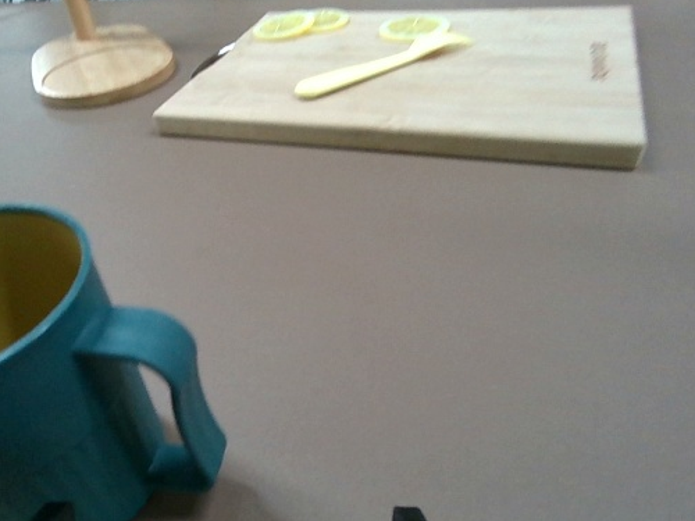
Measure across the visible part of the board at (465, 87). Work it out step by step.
Actual span ≈ 33.1 cm
Endpoints: (181, 87), (641, 87)
Span in pixels = 641 - 181 = 460 px
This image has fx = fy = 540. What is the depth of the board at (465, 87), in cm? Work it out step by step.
Distance = focal length × actual span / span in pixels = 540 × 33.1 / 460 = 38.9 cm
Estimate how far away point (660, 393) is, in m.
0.206
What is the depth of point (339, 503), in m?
0.191
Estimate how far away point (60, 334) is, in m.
0.134
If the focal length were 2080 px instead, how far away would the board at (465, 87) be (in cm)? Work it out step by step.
Distance = focal length × actual span / span in pixels = 2080 × 33.1 / 460 = 149.7 cm
